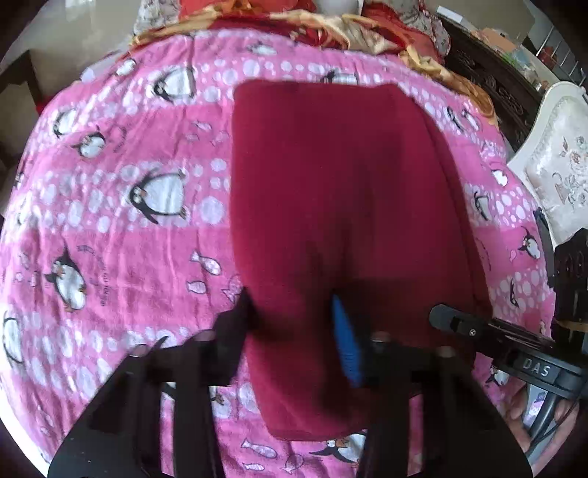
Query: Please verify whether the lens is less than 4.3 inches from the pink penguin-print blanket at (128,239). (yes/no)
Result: No
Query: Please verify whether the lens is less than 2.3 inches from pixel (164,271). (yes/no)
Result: No
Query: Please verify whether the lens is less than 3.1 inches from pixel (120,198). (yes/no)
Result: No
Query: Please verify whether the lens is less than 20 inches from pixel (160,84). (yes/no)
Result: Yes
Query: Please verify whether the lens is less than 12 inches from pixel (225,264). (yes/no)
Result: Yes
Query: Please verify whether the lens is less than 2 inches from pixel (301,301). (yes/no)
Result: No
